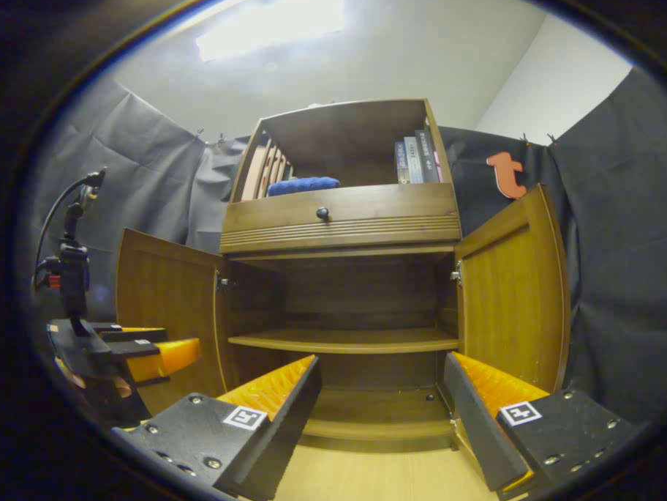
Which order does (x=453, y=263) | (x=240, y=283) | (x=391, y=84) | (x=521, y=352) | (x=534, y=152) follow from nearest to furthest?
(x=521, y=352)
(x=453, y=263)
(x=240, y=283)
(x=534, y=152)
(x=391, y=84)

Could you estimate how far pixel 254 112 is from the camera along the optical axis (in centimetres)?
214.3

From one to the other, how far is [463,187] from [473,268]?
2.296 feet

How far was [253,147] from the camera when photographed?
709 mm

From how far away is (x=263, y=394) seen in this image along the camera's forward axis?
0.10 metres

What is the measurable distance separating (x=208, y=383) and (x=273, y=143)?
941mm

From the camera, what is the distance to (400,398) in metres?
0.66

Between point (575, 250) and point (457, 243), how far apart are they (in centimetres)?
81.8

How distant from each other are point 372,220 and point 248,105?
254.7 cm

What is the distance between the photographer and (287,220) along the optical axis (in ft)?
1.75

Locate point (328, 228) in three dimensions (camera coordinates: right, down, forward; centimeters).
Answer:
(-1.3, -5.4, 50.4)

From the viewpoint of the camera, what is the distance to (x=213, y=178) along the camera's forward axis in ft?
3.32

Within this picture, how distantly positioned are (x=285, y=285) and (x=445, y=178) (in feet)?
2.30

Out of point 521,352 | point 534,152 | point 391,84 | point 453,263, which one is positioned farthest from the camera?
point 391,84

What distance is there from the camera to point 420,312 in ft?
2.58

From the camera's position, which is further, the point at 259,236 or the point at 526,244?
the point at 259,236

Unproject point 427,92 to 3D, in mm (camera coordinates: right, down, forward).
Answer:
(857, -1910, 1797)

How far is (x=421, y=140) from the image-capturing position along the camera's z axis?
2.091ft

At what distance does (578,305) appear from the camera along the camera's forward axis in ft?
1.85

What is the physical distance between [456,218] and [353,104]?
580 millimetres

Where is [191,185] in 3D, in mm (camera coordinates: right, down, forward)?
(-721, -359, 972)

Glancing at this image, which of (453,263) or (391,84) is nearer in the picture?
(453,263)

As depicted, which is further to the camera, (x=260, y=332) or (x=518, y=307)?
(x=260, y=332)
